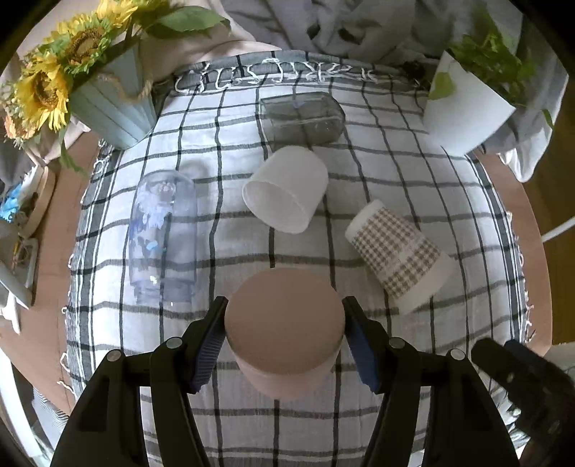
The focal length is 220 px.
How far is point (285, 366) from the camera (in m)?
0.08
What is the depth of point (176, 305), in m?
0.20
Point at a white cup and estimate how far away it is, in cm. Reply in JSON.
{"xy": [286, 194], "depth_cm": 17.2}
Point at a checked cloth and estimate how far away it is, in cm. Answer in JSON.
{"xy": [377, 151], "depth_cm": 26.4}
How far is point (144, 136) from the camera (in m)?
0.28
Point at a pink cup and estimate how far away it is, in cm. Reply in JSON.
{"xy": [284, 331], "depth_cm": 8.8}
